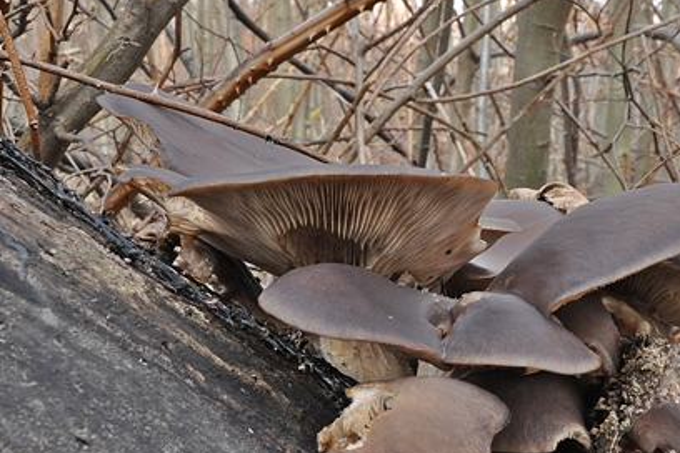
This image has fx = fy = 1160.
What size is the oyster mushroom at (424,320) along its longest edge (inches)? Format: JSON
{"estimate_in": 4.3}
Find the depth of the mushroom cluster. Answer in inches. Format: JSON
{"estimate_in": 16.0}
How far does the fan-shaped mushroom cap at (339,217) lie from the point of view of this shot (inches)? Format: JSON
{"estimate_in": 15.8}
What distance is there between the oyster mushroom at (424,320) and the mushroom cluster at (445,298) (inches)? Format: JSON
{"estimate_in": 0.9}
